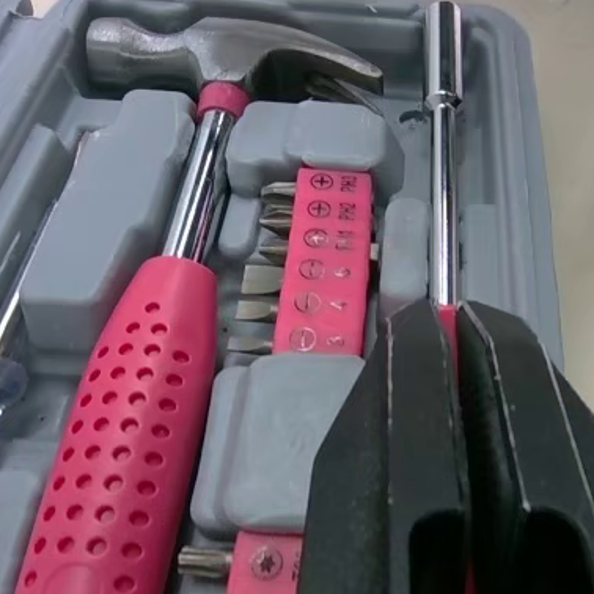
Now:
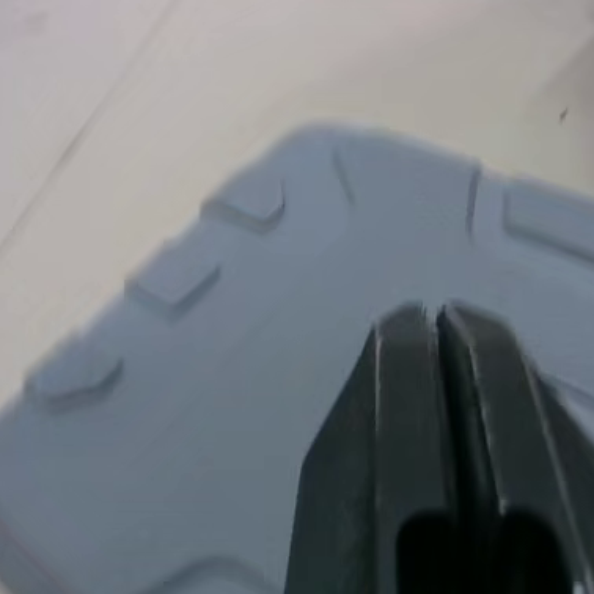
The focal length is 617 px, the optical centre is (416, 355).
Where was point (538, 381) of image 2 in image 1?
on the gripper
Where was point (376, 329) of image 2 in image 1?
on the gripper
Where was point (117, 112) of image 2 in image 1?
out of view
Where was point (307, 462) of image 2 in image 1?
on the gripper
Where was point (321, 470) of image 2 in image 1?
on the gripper
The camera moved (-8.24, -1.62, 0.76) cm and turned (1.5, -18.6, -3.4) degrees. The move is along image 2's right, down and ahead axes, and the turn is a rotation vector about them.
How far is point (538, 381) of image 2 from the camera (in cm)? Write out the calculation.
Match in image 1: it moves with the camera, so can't triangulate
Depth ≈ 7.3 cm
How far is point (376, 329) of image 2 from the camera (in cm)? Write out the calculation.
Match in image 1: it moves with the camera, so can't triangulate
Depth ≈ 8.8 cm
